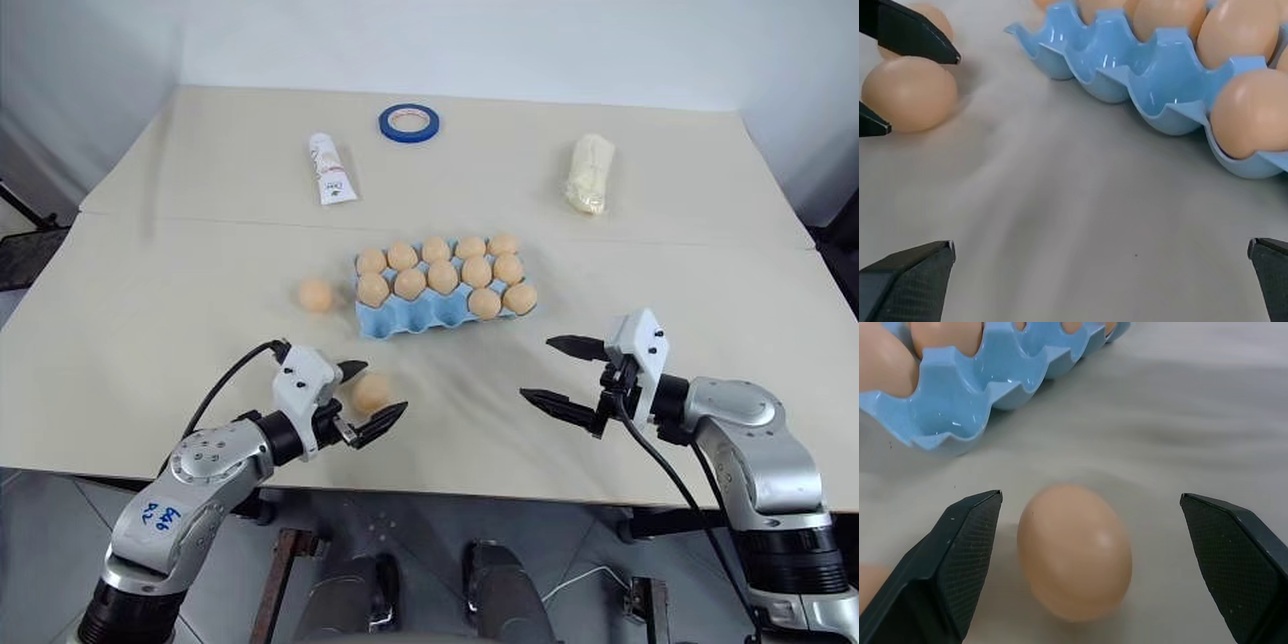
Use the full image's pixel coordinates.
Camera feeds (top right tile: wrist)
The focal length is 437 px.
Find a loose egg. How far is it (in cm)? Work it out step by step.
Pixel: (909, 92)
Edges: (861, 95), (958, 95)
Size in pixels = 958 - 861 = 97 px
Actual size: about 5.2 cm
Depth = focal length * actual size / size in pixels = 437 * 5.2 / 97 = 23.4 cm
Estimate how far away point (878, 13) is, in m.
0.254
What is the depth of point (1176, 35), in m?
0.242
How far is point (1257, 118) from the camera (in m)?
0.191
